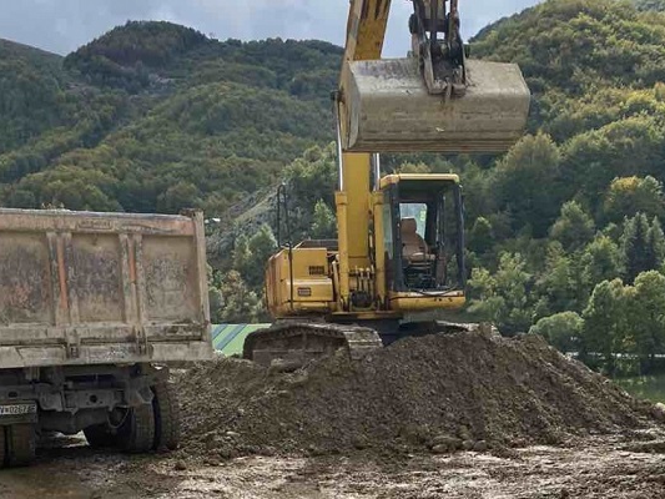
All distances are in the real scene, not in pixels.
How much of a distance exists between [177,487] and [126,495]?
48 cm

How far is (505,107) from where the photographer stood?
10961 mm

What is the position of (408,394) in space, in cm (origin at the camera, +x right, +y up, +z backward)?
(91, -174, -1211)

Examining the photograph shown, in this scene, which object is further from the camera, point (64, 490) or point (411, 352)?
point (411, 352)

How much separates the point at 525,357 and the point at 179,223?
513 cm

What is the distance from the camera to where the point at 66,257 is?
32.9 ft

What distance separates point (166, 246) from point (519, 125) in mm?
4018

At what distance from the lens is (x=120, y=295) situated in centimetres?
1028

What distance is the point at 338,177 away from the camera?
1519 cm

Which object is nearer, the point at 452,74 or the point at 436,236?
the point at 452,74

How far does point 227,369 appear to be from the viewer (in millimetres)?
14593

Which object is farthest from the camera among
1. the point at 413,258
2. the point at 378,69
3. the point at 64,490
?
the point at 413,258

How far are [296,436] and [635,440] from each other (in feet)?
12.9

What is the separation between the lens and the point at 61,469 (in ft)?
34.4

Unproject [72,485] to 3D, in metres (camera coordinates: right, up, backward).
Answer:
(-2.48, -2.26, -9.64)

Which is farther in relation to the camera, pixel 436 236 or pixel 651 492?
pixel 436 236

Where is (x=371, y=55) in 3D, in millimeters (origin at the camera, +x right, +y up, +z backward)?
(556, 2787, -14490)

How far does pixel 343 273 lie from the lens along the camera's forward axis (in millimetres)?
15007

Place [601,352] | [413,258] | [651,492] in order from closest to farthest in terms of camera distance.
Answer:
[651,492]
[413,258]
[601,352]

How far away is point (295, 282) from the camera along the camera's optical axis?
15385mm

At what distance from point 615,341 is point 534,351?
133 ft

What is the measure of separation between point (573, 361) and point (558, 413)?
153cm

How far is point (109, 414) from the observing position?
10.8 metres
